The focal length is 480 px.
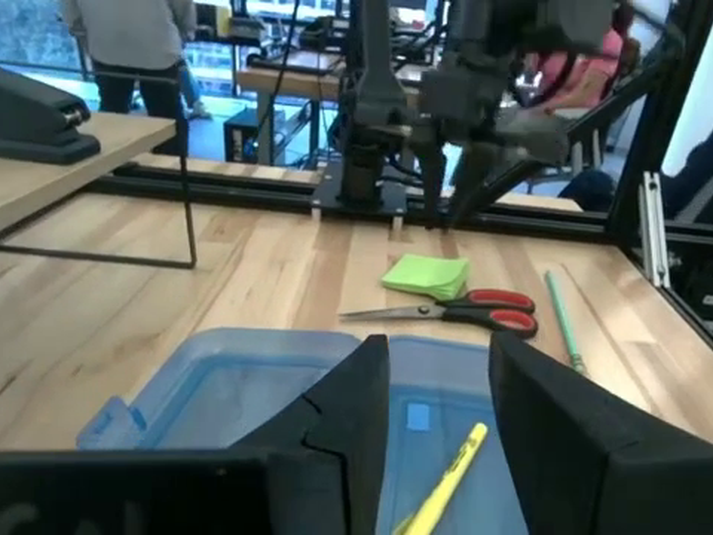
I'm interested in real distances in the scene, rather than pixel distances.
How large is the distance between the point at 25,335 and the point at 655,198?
68.0 centimetres

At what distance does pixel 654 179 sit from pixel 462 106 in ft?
1.27

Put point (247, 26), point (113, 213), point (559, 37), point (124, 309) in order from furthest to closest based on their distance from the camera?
point (247, 26), point (113, 213), point (124, 309), point (559, 37)

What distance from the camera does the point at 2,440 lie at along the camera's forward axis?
303 millimetres

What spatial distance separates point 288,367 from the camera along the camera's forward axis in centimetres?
37.4

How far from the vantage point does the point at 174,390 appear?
0.34 metres

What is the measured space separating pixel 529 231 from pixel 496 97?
0.33m

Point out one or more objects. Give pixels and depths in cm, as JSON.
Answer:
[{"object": "case", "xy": [211, 401], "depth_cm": 34.0}]

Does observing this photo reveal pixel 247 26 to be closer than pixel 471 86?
No

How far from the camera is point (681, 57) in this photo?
532 millimetres

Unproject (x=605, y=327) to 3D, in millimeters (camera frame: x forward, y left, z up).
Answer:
(455, -246, -59)

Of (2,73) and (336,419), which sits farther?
(2,73)

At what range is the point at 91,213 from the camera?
0.60 meters

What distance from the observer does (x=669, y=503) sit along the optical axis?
0.04 meters

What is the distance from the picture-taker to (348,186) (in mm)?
644

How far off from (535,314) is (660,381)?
0.407 ft

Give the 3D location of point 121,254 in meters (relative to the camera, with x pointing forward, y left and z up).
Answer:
(0.517, 0.243, 0.013)

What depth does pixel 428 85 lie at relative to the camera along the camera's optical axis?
0.36m
